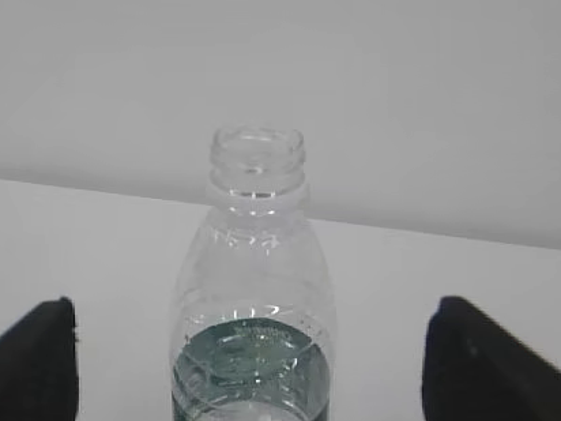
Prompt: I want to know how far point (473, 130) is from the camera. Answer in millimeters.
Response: Point (473, 130) sits about 466 mm away.

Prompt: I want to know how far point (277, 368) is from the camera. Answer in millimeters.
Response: Point (277, 368) sits about 225 mm away.

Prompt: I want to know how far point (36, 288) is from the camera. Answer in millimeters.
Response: Point (36, 288) sits about 417 mm away.

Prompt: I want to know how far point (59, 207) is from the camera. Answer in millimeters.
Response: Point (59, 207) sits about 504 mm away.

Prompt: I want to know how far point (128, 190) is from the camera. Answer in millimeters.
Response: Point (128, 190) sits about 544 mm away.

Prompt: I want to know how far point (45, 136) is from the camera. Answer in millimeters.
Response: Point (45, 136) sits about 532 mm away.

